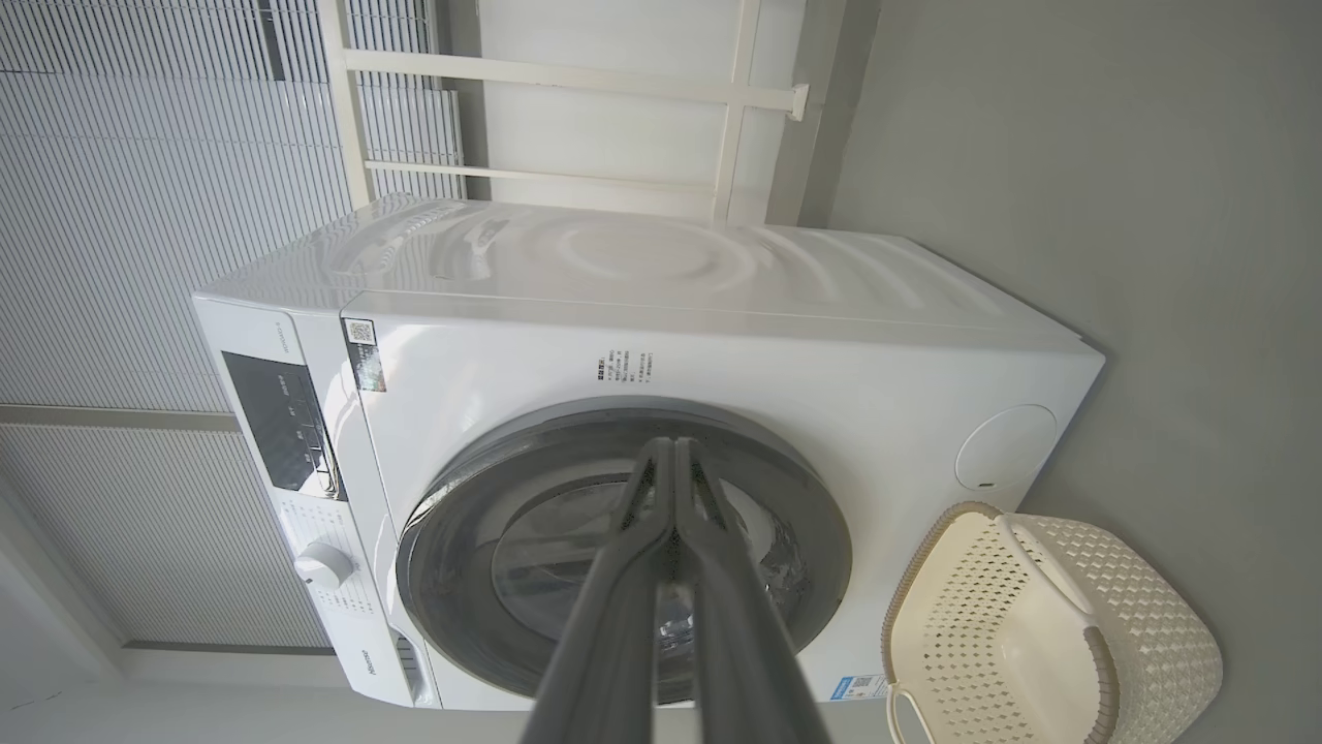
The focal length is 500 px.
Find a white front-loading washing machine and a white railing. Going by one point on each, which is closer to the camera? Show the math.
White front-loading washing machine: at (466, 344), depth ≈ 39.2 cm
White railing: at (736, 94), depth ≈ 99.6 cm
Comparison: 39.2 < 99.6
Answer: white front-loading washing machine
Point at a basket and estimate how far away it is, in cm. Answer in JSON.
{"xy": [1048, 647], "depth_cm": 50.0}
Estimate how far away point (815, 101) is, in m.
0.96
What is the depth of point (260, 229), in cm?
110.9
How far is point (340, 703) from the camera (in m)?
1.58
